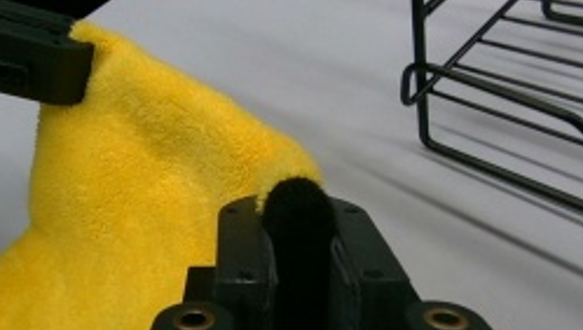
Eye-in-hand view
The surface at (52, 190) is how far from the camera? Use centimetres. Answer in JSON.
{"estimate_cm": 18.5}

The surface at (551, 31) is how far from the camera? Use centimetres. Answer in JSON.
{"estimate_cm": 27.0}

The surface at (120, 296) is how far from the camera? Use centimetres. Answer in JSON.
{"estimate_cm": 17.3}

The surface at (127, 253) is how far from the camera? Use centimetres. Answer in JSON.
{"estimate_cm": 17.2}

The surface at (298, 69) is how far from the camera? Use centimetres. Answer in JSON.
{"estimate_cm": 29.5}

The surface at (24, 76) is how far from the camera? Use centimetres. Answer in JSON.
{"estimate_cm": 16.2}

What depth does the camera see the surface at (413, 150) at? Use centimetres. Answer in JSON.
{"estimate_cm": 23.6}

